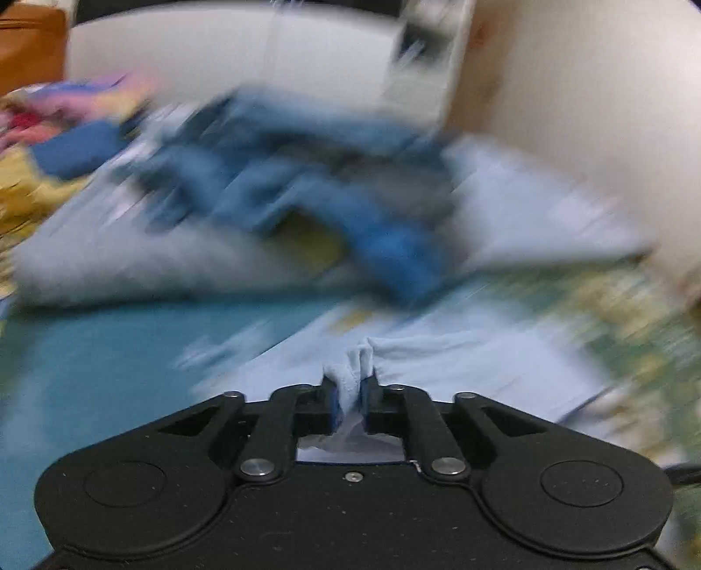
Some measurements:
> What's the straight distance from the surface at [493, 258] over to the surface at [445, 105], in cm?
172.3 cm
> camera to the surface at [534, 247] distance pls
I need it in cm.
48.0 cm
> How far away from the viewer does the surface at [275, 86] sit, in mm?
1321 mm
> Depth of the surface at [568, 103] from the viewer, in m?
1.813 m
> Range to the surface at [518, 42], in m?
2.032 m
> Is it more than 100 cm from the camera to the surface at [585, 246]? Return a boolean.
false
